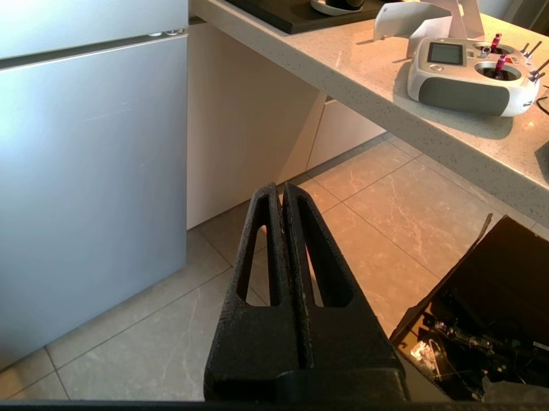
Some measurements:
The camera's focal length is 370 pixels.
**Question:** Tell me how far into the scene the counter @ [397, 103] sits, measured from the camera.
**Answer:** About 51.5 centimeters

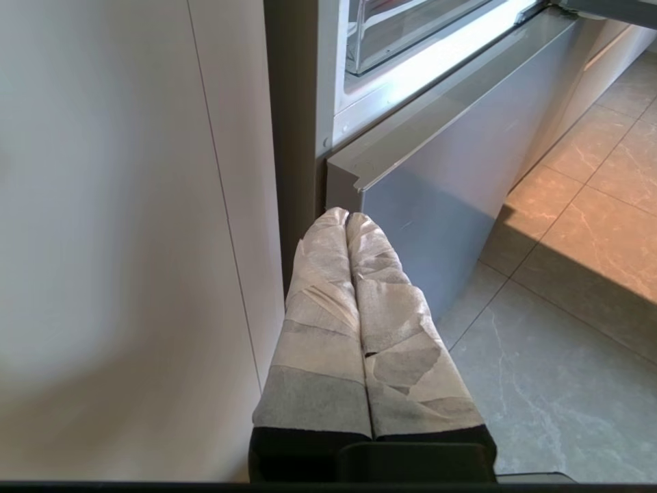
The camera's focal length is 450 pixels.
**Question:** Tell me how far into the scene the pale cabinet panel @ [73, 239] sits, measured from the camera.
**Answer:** About 31.1 centimeters

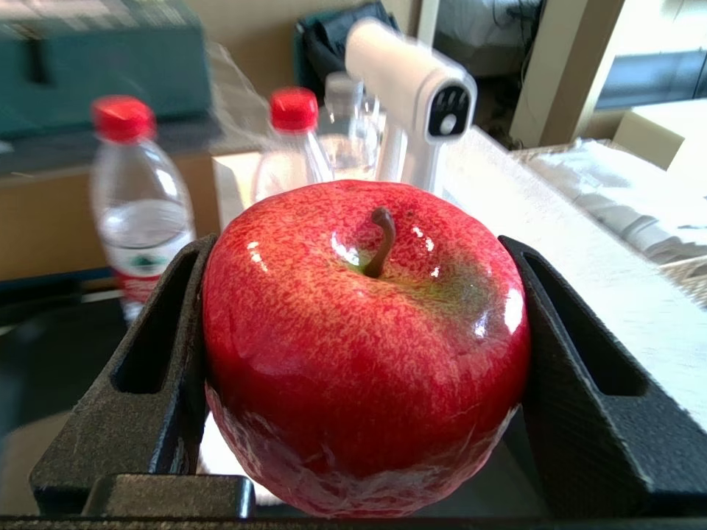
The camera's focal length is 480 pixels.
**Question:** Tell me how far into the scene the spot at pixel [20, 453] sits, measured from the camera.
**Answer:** About 36.1 centimeters

